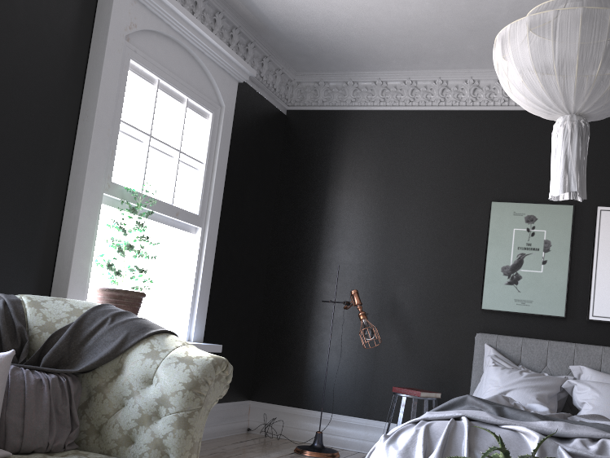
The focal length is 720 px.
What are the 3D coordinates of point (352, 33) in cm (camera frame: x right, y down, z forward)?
(44, -182, 678)

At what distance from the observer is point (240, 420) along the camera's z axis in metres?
7.42

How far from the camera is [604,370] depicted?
6.25m

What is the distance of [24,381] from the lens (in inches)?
127

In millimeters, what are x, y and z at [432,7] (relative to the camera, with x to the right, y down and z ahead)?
(1069, -1845, 6070)

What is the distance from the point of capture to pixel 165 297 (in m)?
6.44

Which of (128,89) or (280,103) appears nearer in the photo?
(128,89)

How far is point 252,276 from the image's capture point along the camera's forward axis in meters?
7.53

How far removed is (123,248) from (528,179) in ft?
12.9

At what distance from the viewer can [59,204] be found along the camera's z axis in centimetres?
484

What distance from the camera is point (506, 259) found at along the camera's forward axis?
22.5 feet

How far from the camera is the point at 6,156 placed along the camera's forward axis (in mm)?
4404

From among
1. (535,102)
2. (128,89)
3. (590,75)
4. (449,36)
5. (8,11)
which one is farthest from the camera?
(449,36)

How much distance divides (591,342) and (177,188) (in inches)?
155

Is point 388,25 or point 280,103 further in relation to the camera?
point 280,103

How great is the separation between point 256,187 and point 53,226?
2963 millimetres

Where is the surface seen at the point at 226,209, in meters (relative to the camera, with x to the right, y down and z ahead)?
(-0.75, -0.19, 6.93)

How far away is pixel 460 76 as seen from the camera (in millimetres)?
7309

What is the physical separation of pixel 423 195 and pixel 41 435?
495 cm

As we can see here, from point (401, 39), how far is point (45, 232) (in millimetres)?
3745

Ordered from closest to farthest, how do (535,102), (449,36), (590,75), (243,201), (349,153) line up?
1. (590,75)
2. (535,102)
3. (449,36)
4. (243,201)
5. (349,153)

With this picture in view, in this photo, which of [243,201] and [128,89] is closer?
[128,89]

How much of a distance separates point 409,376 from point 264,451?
63.5 inches
